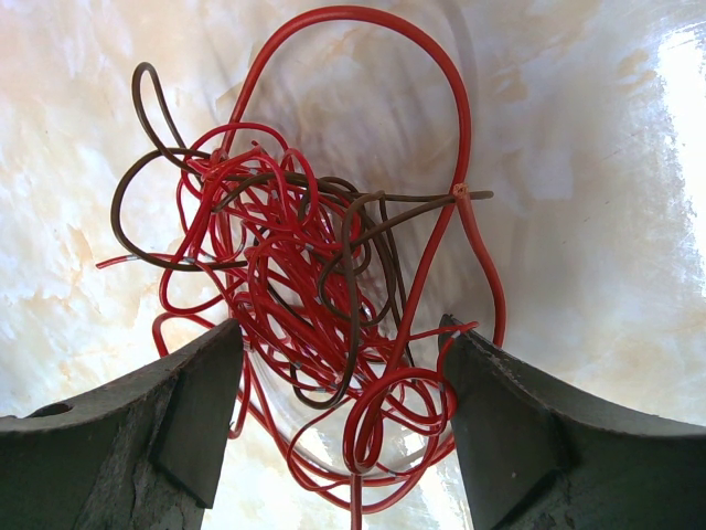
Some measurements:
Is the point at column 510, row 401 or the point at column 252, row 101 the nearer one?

the point at column 510, row 401

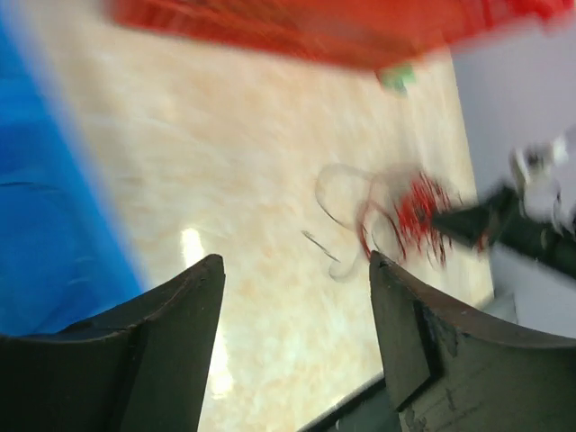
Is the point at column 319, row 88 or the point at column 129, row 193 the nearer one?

the point at column 129, row 193

